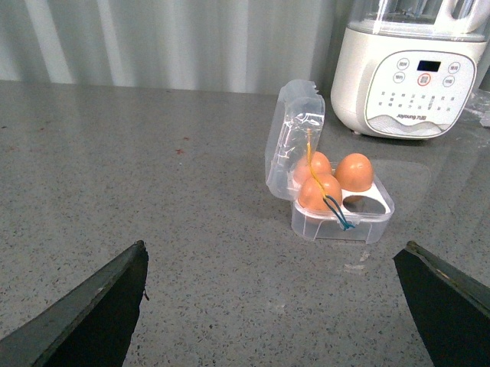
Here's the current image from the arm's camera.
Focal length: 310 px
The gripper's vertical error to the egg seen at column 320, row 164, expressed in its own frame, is 7.1 cm down.
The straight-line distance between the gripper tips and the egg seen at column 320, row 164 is 24.0 cm.
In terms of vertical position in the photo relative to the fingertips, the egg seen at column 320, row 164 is further up.
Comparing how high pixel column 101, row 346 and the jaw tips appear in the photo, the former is lower.
